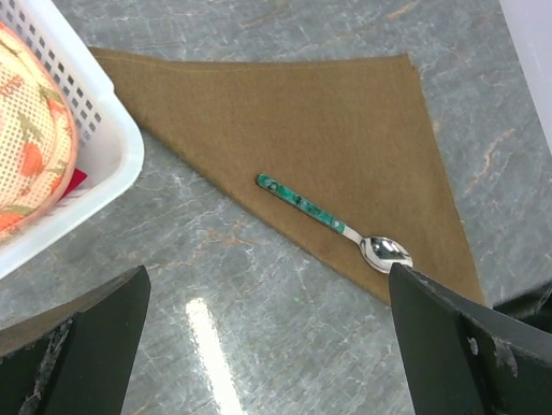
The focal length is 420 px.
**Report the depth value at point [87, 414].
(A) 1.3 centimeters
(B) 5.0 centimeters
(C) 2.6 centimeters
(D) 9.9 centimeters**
(D) 9.9 centimeters

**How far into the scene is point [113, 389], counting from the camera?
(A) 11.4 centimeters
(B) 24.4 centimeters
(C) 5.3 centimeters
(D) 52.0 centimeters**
(A) 11.4 centimeters

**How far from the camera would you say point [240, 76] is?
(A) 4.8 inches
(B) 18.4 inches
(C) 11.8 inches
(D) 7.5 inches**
(B) 18.4 inches

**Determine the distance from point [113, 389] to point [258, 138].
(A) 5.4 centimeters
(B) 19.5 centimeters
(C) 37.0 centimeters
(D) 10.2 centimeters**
(C) 37.0 centimeters

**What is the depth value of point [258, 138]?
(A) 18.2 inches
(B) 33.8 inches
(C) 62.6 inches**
(A) 18.2 inches

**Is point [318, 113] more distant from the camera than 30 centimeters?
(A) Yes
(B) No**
(A) Yes

